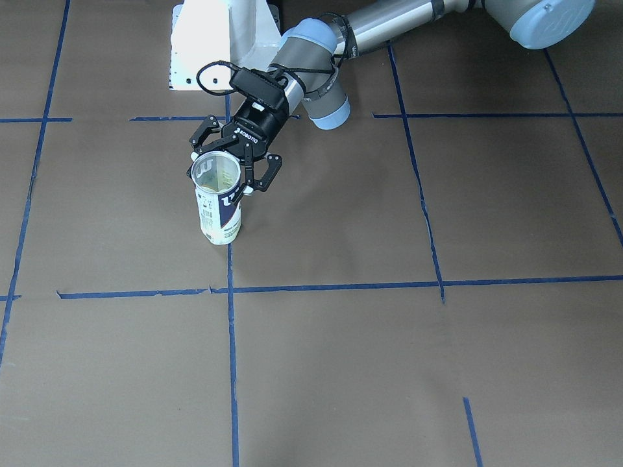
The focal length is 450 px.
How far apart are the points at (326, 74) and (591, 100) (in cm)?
75.5
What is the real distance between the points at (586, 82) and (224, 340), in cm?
105.5
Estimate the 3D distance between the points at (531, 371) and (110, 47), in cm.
111.8
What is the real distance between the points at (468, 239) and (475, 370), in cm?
25.7
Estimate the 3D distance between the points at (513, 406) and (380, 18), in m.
0.73
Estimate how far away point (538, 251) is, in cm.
89.3
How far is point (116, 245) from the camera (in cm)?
86.0
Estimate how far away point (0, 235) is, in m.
0.86
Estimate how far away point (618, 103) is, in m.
1.07
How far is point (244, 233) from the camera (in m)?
0.88
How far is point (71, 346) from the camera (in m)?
0.78
